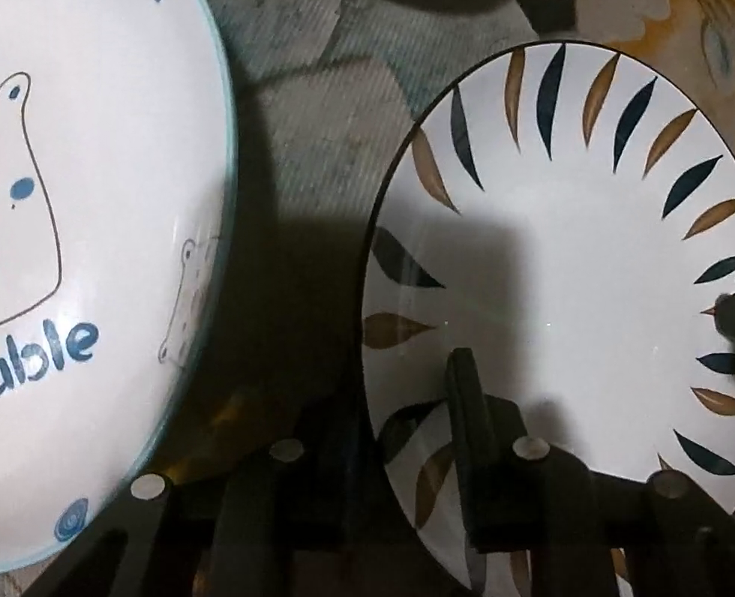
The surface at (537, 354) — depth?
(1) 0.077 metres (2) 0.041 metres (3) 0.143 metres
(3) 0.143 metres

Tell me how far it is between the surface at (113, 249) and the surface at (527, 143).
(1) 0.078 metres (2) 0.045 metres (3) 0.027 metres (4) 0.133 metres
(4) 0.133 metres

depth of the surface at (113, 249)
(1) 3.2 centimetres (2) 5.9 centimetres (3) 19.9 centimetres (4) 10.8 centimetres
(4) 10.8 centimetres

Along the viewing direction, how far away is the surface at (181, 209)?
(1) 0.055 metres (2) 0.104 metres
(2) 0.104 metres

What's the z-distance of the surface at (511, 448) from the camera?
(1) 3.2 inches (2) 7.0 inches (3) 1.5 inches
(1) 3.2 inches

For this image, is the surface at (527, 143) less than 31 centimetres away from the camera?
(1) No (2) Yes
(2) Yes

